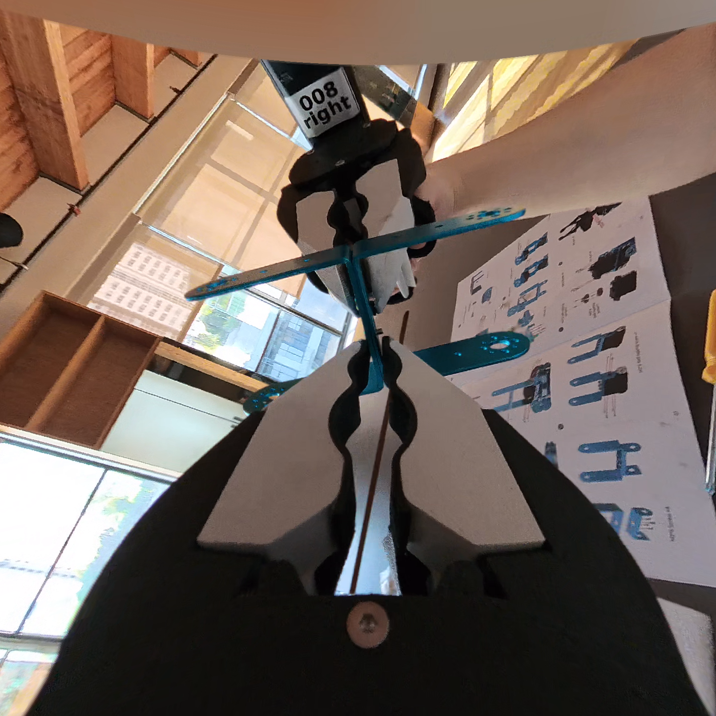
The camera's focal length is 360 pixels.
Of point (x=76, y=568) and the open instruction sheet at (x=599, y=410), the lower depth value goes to the open instruction sheet at (x=599, y=410).
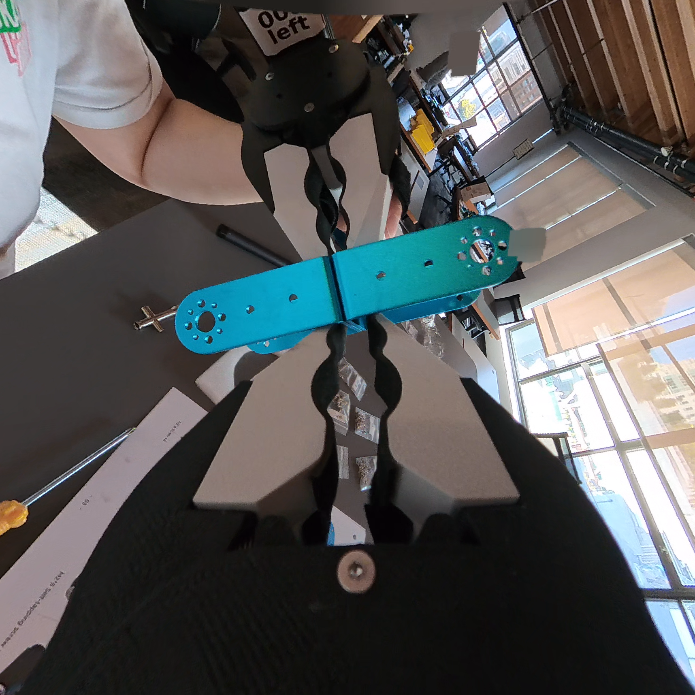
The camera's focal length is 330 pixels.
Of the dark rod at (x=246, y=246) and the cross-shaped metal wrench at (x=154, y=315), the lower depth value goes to the cross-shaped metal wrench.
